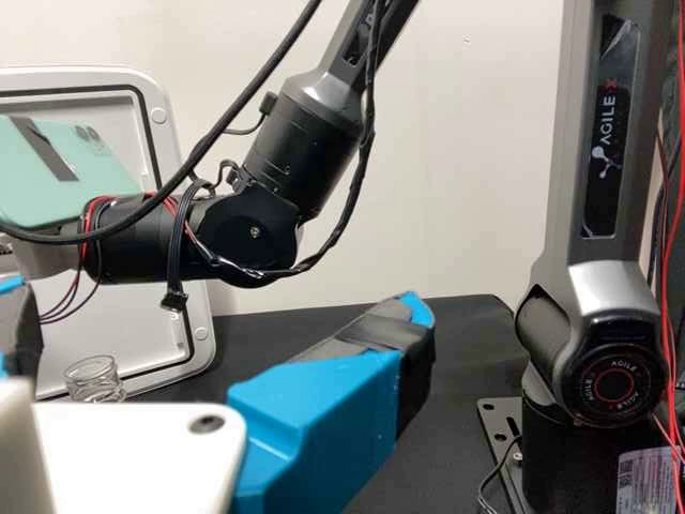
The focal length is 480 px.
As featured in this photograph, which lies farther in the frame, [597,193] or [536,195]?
[536,195]

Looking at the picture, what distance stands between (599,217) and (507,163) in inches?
18.93

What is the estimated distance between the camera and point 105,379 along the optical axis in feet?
1.19

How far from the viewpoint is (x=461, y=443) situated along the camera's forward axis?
42.9 cm

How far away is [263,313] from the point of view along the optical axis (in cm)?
77.1

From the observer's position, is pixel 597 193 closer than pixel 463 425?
Yes

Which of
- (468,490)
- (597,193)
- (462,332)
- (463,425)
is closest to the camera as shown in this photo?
(597,193)

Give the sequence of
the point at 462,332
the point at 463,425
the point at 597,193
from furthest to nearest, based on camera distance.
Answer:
1. the point at 462,332
2. the point at 463,425
3. the point at 597,193

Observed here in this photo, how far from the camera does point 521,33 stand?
0.68m

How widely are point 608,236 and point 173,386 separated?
49.5 cm

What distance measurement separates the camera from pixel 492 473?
38.2 cm

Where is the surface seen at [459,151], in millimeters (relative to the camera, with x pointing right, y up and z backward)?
(179, 160, -718)

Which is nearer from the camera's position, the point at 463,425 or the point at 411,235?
the point at 463,425

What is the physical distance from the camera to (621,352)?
0.868ft

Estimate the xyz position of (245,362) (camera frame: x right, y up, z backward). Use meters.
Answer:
(-0.122, -0.134, -0.616)

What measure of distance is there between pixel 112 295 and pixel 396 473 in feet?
1.20

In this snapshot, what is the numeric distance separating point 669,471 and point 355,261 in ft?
1.64

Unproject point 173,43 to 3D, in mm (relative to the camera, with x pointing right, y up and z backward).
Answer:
(-219, 283, -638)

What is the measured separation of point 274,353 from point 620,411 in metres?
0.43

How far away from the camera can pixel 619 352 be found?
0.27m

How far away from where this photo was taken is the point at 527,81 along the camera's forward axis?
0.70m

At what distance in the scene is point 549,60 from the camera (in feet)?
2.26

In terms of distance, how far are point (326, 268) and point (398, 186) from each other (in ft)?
0.55
